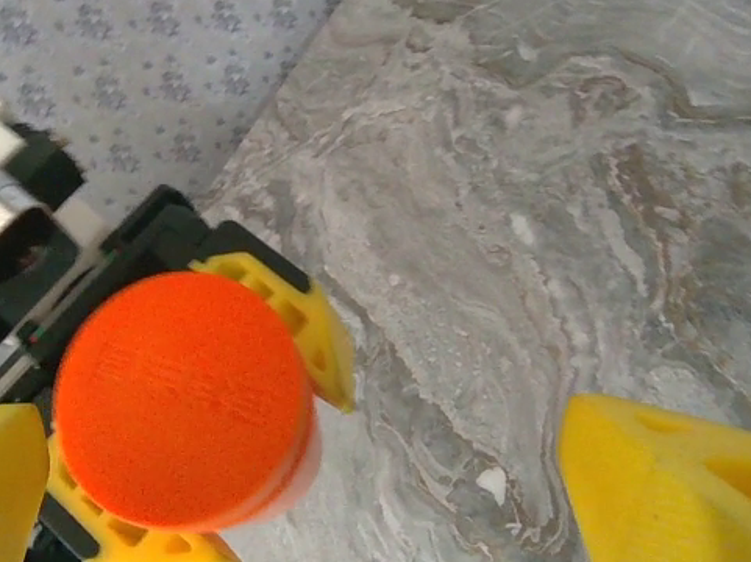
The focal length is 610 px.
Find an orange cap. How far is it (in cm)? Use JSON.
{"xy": [185, 406], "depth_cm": 11.3}
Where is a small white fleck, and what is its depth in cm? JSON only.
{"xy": [492, 481], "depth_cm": 37.8}
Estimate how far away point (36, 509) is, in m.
0.092
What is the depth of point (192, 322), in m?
0.120
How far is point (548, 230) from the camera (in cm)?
44.0
